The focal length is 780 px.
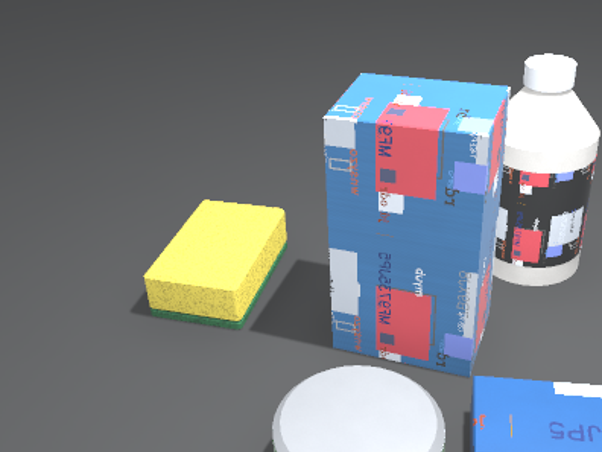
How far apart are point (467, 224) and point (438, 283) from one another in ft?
0.140

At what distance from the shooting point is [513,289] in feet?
1.708

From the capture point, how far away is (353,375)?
1.344 feet

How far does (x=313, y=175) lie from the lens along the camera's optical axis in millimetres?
670

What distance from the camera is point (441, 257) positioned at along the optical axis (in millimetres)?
416

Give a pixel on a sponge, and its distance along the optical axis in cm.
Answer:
(218, 264), 50.5 cm

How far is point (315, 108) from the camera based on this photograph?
790 mm

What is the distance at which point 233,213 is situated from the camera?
558 millimetres

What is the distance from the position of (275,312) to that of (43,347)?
150 millimetres

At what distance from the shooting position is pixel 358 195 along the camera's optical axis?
41.6 centimetres

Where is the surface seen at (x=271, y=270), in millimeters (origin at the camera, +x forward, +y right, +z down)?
(546, -21, 31)

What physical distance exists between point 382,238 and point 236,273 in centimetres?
11.4

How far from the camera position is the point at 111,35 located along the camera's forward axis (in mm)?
1025

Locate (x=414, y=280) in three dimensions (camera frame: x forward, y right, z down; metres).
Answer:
(0.431, 0.062, 0.030)
